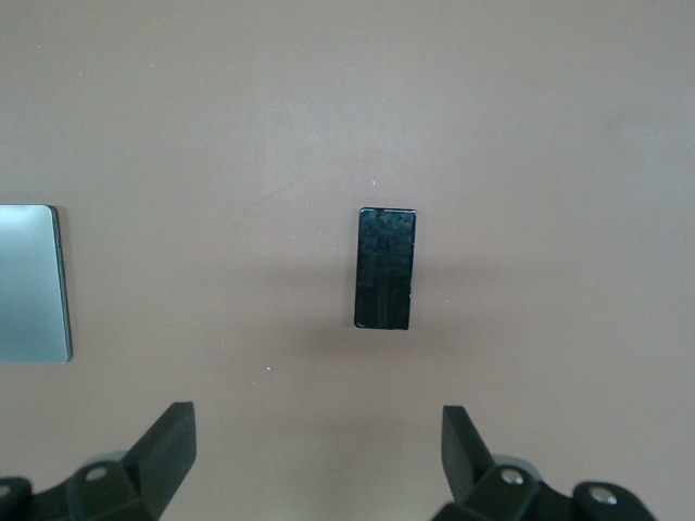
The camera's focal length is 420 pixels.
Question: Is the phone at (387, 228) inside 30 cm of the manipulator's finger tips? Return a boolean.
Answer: false

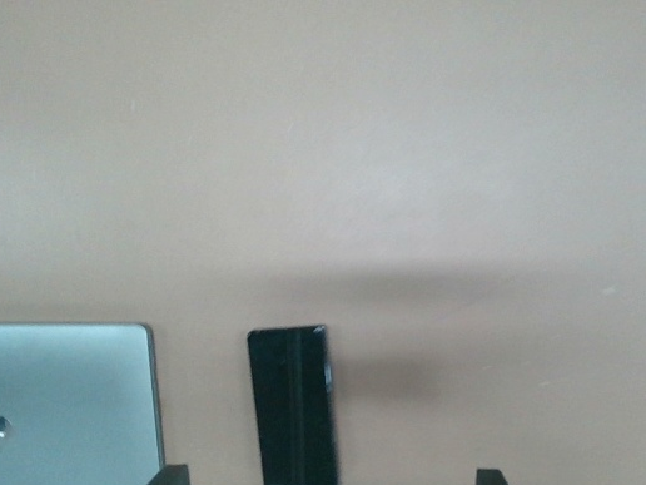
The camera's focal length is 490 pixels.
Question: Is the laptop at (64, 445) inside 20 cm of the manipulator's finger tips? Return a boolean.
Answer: false

